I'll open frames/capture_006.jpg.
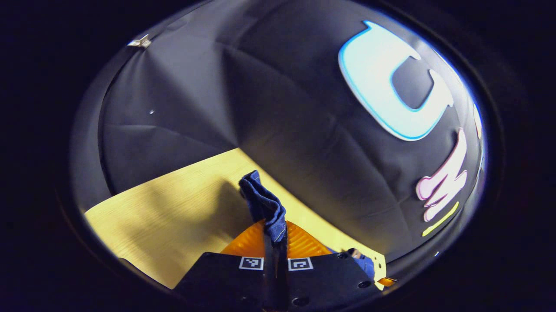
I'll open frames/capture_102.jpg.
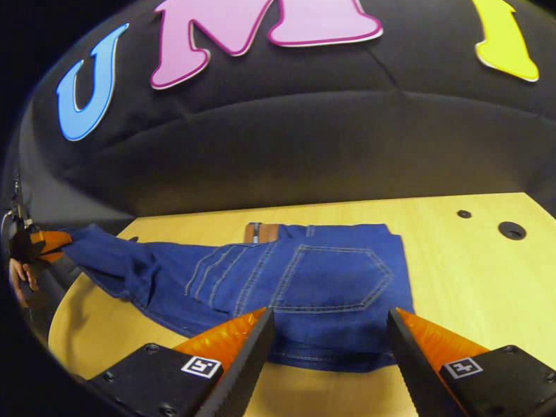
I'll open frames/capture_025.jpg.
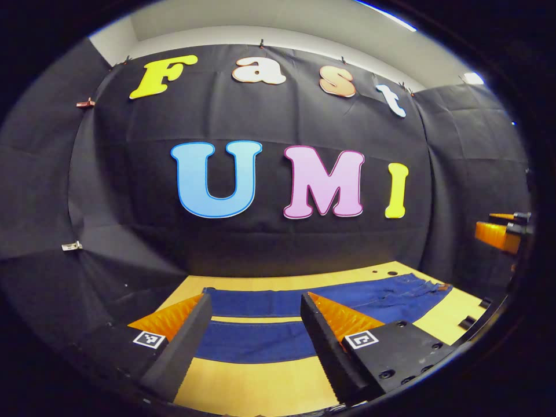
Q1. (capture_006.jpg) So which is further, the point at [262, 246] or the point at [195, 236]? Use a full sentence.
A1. Of the point at [262, 246] and the point at [195, 236], the one with the larger depth is the point at [195, 236].

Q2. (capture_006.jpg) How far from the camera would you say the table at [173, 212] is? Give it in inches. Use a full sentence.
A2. The distance between the lens and the table at [173, 212] is 7.1 in.

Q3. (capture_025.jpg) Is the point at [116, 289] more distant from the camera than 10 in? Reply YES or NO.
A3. YES

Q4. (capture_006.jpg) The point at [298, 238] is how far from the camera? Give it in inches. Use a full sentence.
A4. Relative to the camera, the point at [298, 238] sits at a depth of 3.8 in.

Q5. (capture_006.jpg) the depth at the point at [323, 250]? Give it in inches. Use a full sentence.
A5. The camera sees the point at [323, 250] at a depth of 3.0 in.

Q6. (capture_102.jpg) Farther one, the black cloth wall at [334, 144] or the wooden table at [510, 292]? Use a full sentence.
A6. Between the black cloth wall at [334, 144] and the wooden table at [510, 292], the object deeper in the scene is the black cloth wall.

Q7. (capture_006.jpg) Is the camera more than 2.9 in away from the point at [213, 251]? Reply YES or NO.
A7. YES

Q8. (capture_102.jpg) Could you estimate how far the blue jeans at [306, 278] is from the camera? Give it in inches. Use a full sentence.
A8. Measured from the camera, the blue jeans at [306, 278] are 9.9 in away.

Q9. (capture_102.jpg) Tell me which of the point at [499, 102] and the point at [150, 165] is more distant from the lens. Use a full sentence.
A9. Of the point at [499, 102] and the point at [150, 165], the one farther from the camera is the point at [150, 165].

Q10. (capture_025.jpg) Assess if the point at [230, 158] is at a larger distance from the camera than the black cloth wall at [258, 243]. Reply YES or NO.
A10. NO

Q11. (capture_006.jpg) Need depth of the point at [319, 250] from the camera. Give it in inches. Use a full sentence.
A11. The estimated depth of the point at [319, 250] from the camera is 3.0 in.

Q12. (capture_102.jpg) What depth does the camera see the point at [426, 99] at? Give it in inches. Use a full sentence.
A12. The distance between the camera and the point at [426, 99] comes out to 9.8 in.

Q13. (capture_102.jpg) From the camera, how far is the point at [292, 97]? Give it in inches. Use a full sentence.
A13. From the look of it, the point at [292, 97] is 11.9 in from the camera.

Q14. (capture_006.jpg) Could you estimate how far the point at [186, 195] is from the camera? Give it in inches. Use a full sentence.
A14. The depth of the point at [186, 195] is 8.9 in.

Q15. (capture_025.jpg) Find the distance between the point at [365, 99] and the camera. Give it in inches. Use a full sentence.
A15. From the lens, the point at [365, 99] is about 27.8 in away.

